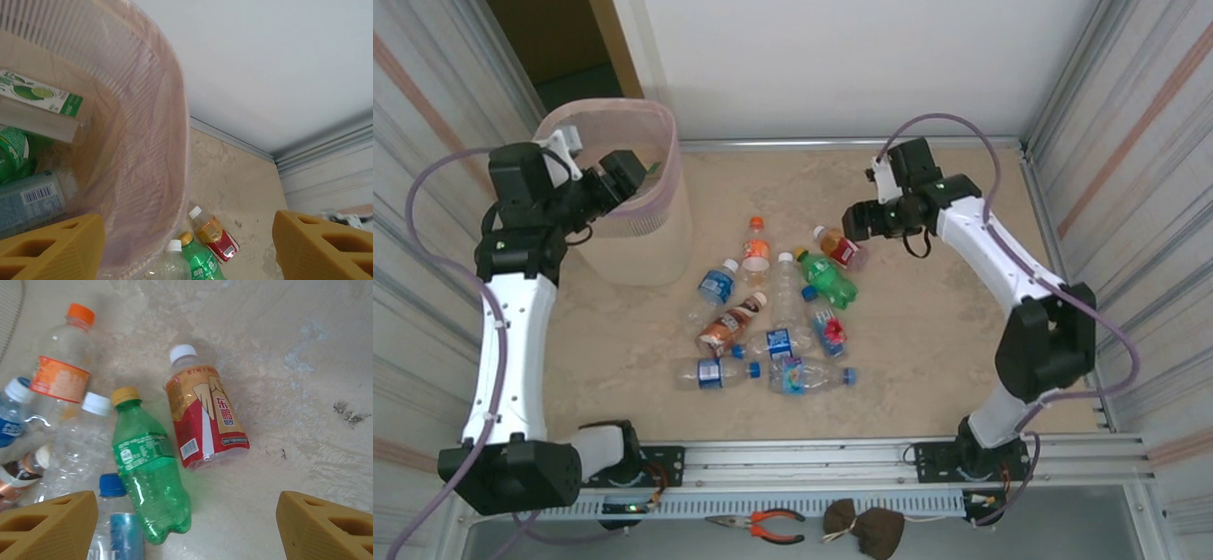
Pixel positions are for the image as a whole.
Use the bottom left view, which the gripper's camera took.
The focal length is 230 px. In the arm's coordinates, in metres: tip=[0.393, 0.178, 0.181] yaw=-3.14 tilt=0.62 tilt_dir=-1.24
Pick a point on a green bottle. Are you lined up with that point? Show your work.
Green bottle: at (150, 475)
Going straight down, the gripper lands at: (221, 466)
Offset right in the image ≈ -0.062 m
Offset up in the image ≈ -0.006 m
Image right, in the arm's axes = (cos(yaw), sin(yaw)) = (cos(-3.14), sin(-3.14)) = (-1.000, -0.002)
Image up, in the arm's axes = (-sin(yaw), cos(yaw)) = (0.002, -1.000)
Move = offset right × image right + offset up × image up = -0.062 × (-1.000, -0.002) + (-0.006) × (0.002, -1.000) = (0.062, 0.006) m
Target = tip + move = (0.393, 0.178) + (0.062, 0.006) = (0.455, 0.184) m
Length of the move = √(0.062² + 0.006²) = 0.062 m
Lined up (within 0.02 m)? 0.062 ≥ 0.02, so no
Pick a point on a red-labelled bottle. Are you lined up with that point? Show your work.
Red-labelled bottle: at (207, 417)
Going straight down, the gripper lands at: (221, 466)
Offset right in the image ≈ -0.007 m
Offset up in the image ≈ 0.047 m
Image right, in the arm's axes = (cos(yaw), sin(yaw)) = (cos(-3.14), sin(-3.14)) = (-1.000, -0.002)
Image up, in the arm's axes = (-sin(yaw), cos(yaw)) = (0.002, -1.000)
Move = offset right × image right + offset up × image up = -0.007 × (-1.000, -0.002) + 0.047 × (0.002, -1.000) = (0.007, -0.047) m
Target = tip + move = (0.393, 0.178) + (0.007, -0.047) = (0.400, 0.131) m
Length of the move = √(0.007² + (-0.047)²) = 0.048 m
Lined up (within 0.02 m)? 0.048 ≥ 0.02, so no
